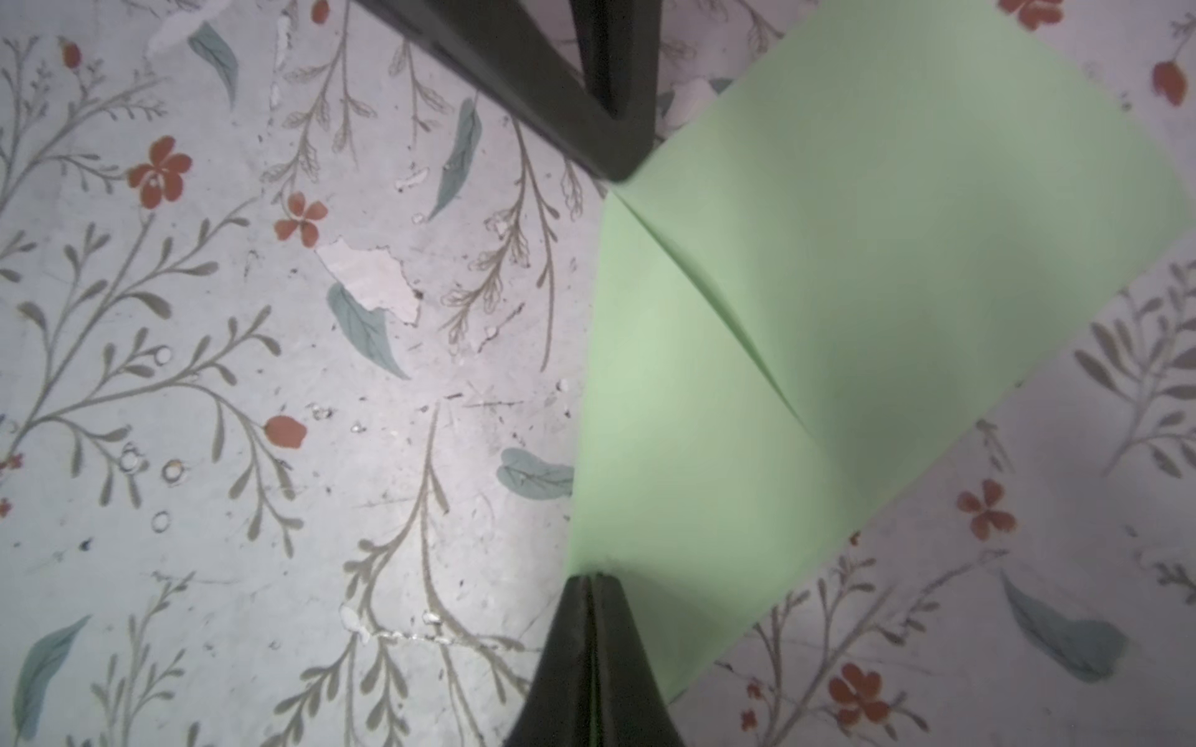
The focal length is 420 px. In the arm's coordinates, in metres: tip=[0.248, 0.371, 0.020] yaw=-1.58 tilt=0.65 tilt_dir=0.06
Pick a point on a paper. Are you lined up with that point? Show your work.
Paper: at (911, 200)
Spot straight below the gripper: (591, 596)
Offset right in the image ≈ 0.081 m
Offset up in the image ≈ 0.090 m
Image right, in the arm's axes = (cos(yaw), sin(yaw)) = (cos(-1.58), sin(-1.58)) = (-0.009, -1.000)
Image up, in the arm's axes = (-sin(yaw), cos(yaw)) = (1.000, -0.009)
Move = offset right × image right + offset up × image up = 0.081 × (-0.009, -1.000) + 0.090 × (1.000, -0.009) = (0.089, -0.082) m
Target = tip + move = (0.248, 0.371) + (0.089, -0.082) = (0.337, 0.289) m
Length of the move = √(0.089² + (-0.082)²) = 0.121 m
Lined up (within 0.02 m)? 0.121 ≥ 0.02, so no
